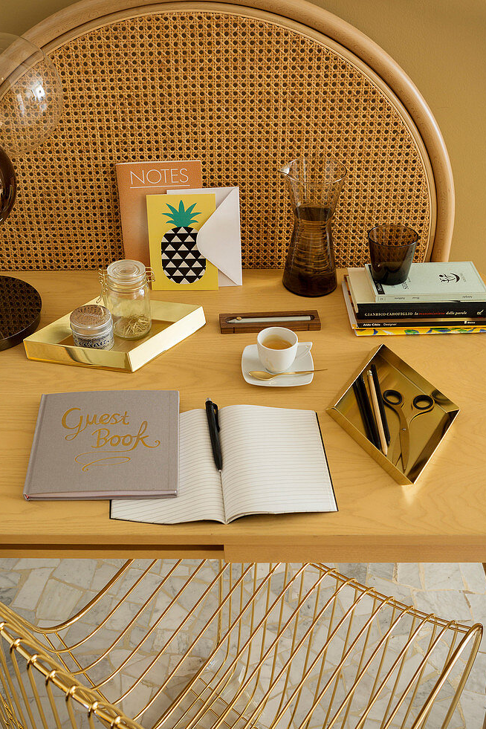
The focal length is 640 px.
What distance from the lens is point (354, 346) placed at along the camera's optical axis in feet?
3.53

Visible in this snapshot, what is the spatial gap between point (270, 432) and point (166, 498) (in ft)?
0.58

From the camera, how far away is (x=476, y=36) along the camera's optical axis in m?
1.14

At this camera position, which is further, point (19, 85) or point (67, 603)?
point (67, 603)

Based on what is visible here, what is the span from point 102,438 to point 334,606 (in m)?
0.48

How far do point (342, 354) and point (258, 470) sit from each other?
0.30 m

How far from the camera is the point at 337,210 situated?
1.24 m

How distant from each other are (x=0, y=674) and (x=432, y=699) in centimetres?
54

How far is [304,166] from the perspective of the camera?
1183 millimetres

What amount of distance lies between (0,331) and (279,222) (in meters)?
0.56

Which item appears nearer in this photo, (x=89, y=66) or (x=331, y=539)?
(x=331, y=539)

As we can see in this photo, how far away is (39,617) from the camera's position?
1.49 meters

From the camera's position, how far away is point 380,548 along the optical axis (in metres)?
0.79

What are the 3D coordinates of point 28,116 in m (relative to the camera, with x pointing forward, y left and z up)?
(1.09, 0.37, 0.43)

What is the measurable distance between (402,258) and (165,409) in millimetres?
486

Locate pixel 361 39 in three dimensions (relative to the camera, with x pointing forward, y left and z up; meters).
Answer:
(1.09, -0.20, 0.56)

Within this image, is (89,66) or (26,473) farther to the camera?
(89,66)

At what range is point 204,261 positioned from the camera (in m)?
1.21

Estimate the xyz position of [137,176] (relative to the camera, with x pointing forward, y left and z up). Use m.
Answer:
(1.18, 0.20, 0.35)

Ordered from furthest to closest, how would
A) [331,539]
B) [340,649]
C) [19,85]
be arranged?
1. [340,649]
2. [19,85]
3. [331,539]

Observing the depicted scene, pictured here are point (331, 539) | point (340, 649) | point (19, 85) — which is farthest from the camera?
point (340, 649)

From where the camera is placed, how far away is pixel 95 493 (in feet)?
2.66

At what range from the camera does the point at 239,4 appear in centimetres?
107
